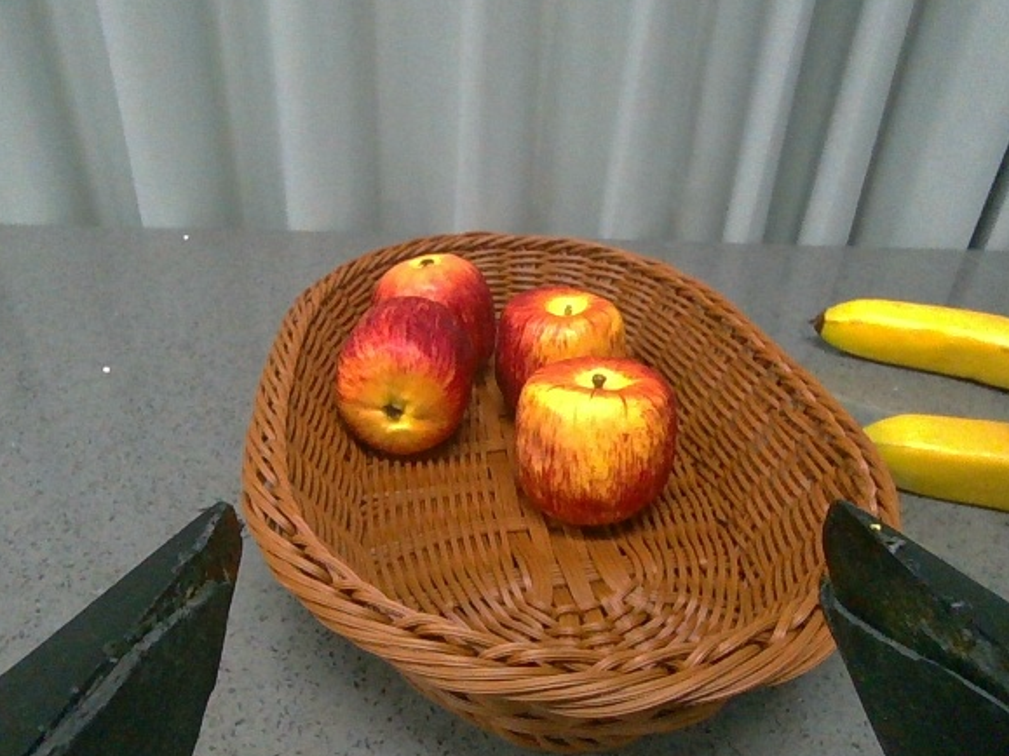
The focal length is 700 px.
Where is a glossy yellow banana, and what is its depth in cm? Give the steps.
Pixel: (933, 338)
Endpoints: (911, 366), (924, 305)
Apparent span = √((924 − 911)² + (366 − 305)²) = 62 px
Real span ≈ 4.0 cm
Depth = focal length × real span ÷ apparent span = 700 × 4.0 ÷ 62 = 45.2 cm
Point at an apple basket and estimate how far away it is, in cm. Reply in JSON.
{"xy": [704, 596], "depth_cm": 25.9}
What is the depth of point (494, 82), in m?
0.604
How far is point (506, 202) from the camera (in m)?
0.665
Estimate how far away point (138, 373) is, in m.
0.426
